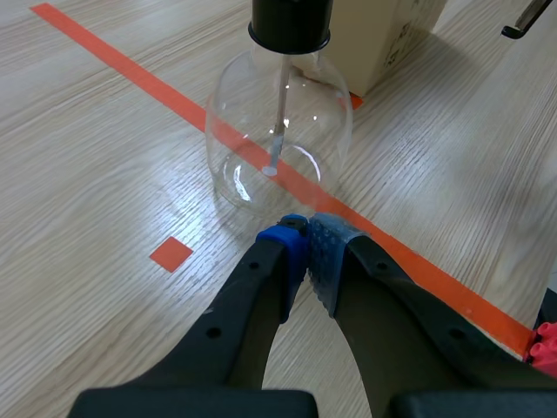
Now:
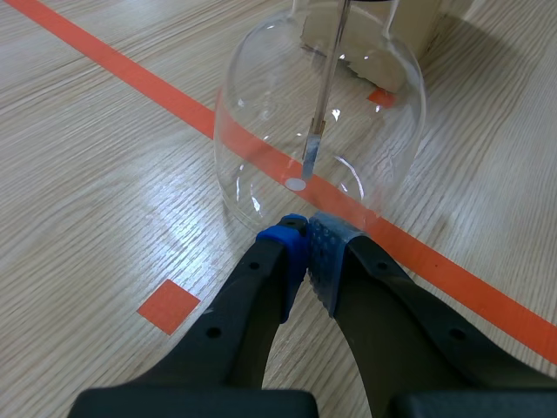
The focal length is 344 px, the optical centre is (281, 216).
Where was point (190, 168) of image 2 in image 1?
[190, 157]
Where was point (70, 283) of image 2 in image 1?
[102, 236]
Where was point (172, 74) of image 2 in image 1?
[178, 82]
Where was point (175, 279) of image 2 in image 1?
[176, 236]
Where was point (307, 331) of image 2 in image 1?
hidden
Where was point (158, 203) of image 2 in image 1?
[166, 182]
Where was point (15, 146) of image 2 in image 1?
[60, 138]
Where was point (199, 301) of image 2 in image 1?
[193, 252]
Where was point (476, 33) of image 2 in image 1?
[441, 45]
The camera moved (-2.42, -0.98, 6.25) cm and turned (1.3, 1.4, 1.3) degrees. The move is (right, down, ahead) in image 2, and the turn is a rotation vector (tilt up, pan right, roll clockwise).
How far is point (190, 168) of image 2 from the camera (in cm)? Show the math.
Match in image 1: (190, 157)
Lens distortion: small
Without the rotation = (190, 157) rotated by (-1.3, -1.4, -1.3) degrees = (180, 167)
Shift in x = 180 − 190 = -10 px
Pixels from centre = 180 − 281 = -101 px
Depth = (focal length × move right − pixels from centre × move ahead) / shift = (344 × (-2.42) − (-101) × 6.25) / (-10) = (-832.48 − (-631.25)) / (-10) = -201.23 / (-10) = 20.1 cm
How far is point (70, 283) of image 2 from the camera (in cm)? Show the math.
Match in image 1: (102, 236)
Lens distortion: small
Without the rotation = (102, 236) rotated by (-1.3, -1.4, -1.3) degrees = (91, 248)
Shift in y = 248 − 283 = -35 px
Pixels from centre = 248 − 216 = 32 px
Depth = (focal length × move down − pixels from centre × move ahead) / shift = (344 × (-0.98) − 32 × 6.25) / (-35) = (-337.12 − 200) / (-35) = -537.12 / (-35) = 15.3 cm
